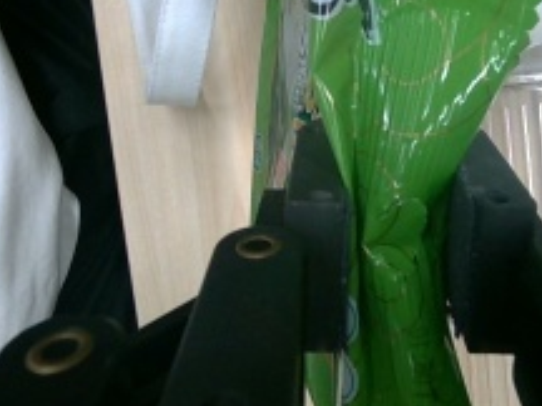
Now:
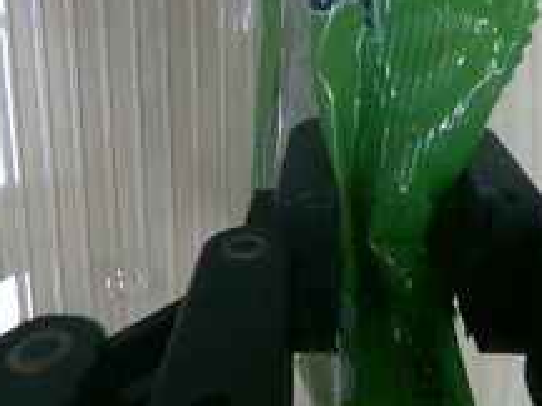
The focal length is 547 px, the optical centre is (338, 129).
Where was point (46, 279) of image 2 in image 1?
hidden
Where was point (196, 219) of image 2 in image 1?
hidden
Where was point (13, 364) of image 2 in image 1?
on the gripper
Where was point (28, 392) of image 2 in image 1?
on the gripper
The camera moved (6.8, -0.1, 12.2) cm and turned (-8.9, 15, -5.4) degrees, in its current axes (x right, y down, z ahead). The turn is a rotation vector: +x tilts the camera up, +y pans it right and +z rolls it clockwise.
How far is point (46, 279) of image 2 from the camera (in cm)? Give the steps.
In image 1: hidden, so can't triangulate
Estimated depth ≈ 20.0 cm
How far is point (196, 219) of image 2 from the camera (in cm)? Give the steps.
In image 1: hidden, so can't triangulate
Estimated depth ≈ 21.1 cm
